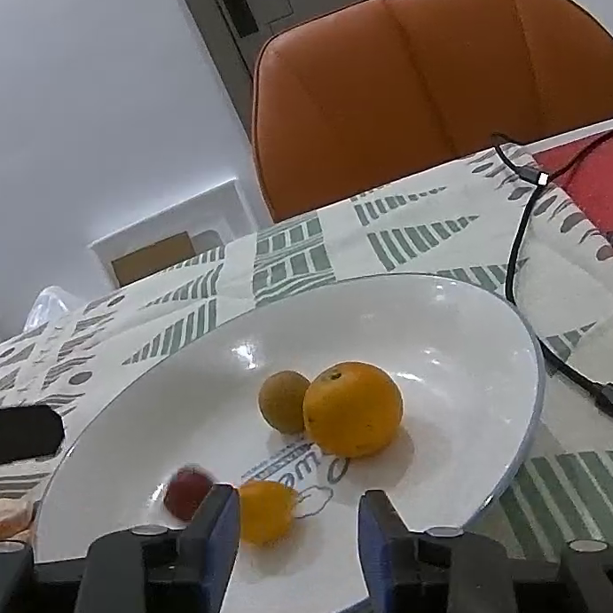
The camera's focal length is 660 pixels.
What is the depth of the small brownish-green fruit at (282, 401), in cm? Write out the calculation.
Real size ≈ 2.7 cm
Edge pixels: (278, 432), (287, 370)
Apparent size = √((287 - 278)² + (432 - 370)²) = 63 px
Distance from the camera = focal length × real size / apparent size = 660 × 2.7 / 63 = 28.3 cm
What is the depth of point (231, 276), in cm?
49.9
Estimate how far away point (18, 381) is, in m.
0.509
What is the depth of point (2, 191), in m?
1.766
